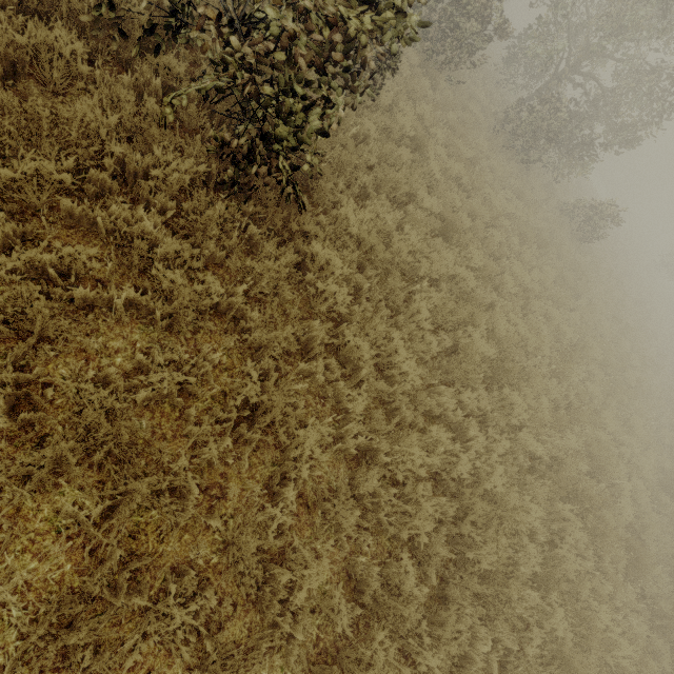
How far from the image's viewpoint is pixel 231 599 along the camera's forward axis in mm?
2955

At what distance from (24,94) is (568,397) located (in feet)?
38.1

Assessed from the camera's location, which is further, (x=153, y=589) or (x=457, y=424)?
(x=457, y=424)

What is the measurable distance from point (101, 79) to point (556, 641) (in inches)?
386

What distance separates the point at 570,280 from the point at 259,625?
14.4 metres

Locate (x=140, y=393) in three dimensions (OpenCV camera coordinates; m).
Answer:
(-1.84, 0.53, 3.16)

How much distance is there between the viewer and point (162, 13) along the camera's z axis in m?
4.71

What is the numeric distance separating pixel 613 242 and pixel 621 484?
24942 mm

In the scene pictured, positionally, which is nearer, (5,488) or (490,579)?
(5,488)

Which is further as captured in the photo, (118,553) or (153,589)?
(153,589)

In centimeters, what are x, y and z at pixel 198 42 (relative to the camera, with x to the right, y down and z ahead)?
(-201, -428, 489)

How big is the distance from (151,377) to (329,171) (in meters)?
4.48

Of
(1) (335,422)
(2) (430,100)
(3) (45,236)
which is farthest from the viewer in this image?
(2) (430,100)

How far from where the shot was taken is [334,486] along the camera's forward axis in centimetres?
403

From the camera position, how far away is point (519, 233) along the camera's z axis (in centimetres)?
1179

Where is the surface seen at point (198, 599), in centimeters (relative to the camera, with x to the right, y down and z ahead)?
(-102, 194, 249)

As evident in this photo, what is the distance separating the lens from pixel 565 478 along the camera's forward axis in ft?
21.0

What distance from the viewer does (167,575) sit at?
2.46 metres

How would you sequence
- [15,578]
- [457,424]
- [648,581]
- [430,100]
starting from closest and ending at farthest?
1. [15,578]
2. [457,424]
3. [648,581]
4. [430,100]

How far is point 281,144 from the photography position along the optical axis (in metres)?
3.58

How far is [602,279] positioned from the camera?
680 inches

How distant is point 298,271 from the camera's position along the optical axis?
190 inches
